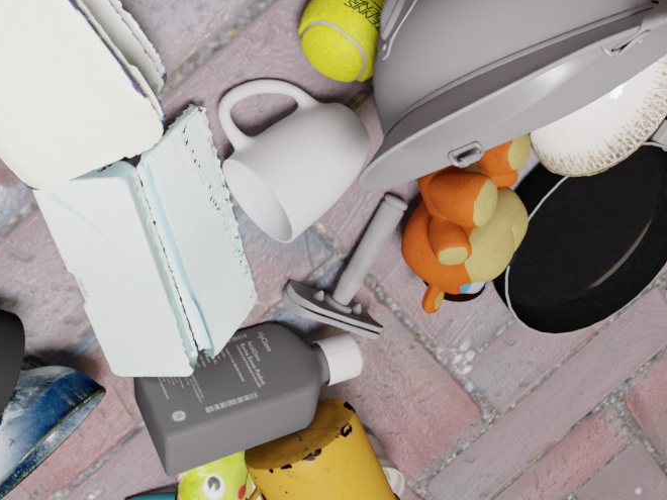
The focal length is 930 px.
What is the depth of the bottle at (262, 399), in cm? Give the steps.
Edge pixels: (146, 426), (360, 349)
Real span ≈ 17.8 cm
Span in pixels = √((360 - 146)² + (426 - 349)²) = 227 px
Depth = focal length · real span / span in pixels = 930 · 17.8 / 227 = 72.9 cm
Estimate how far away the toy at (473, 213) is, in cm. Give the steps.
Edge pixels: (528, 135), (428, 313)
Real span ≈ 15.8 cm
Span in pixels = √((528 - 428)² + (313 - 135)²) = 204 px
Depth = focal length · real span / span in pixels = 930 · 15.8 / 204 = 72.0 cm
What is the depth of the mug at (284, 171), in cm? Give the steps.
Edge pixels: (285, 80), (285, 243)
Real span ≈ 11.3 cm
Span in pixels = 243 - 80 = 163 px
Depth = focal length · real span / span in pixels = 930 · 11.3 / 163 = 64.5 cm
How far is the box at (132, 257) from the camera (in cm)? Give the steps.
Edge pixels: (101, 170), (190, 374)
Real span ≈ 15.7 cm
Span in pixels = √((190 - 101)² + (374 - 170)²) = 223 px
Depth = focal length · real span / span in pixels = 930 · 15.7 / 223 = 65.5 cm
